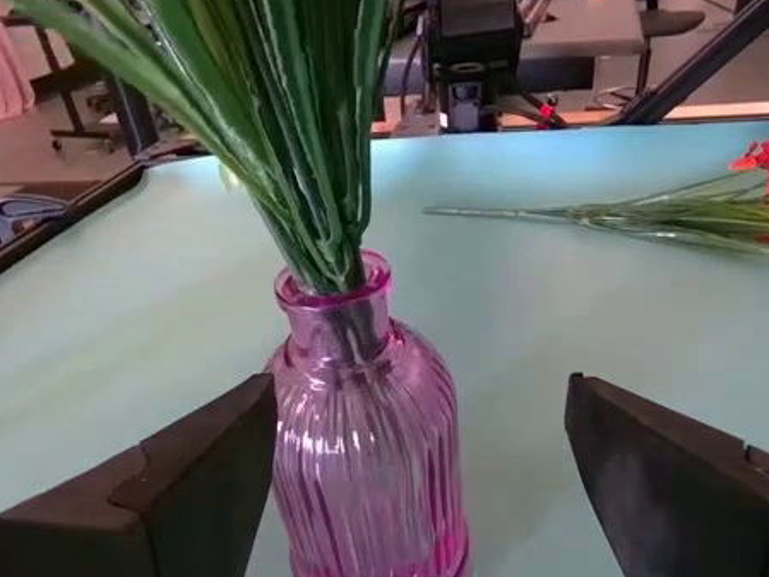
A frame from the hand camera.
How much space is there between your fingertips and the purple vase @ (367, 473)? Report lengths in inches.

2 inches.

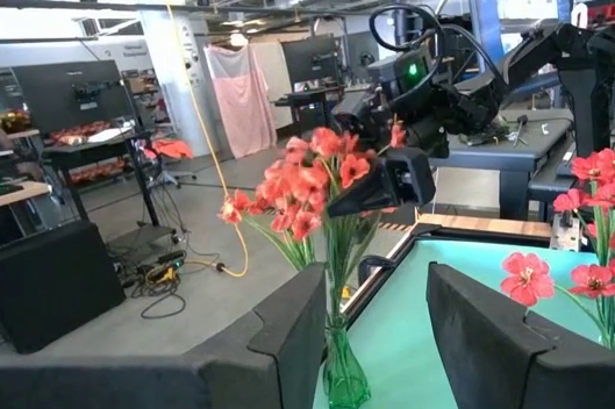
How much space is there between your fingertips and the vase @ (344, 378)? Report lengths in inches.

17 inches.

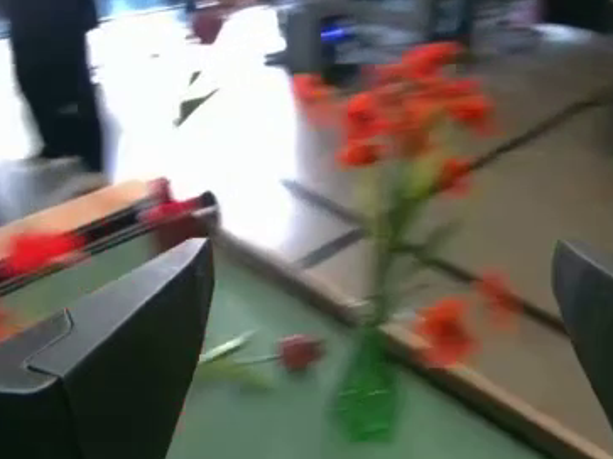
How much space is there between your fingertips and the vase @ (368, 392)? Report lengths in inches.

16 inches.

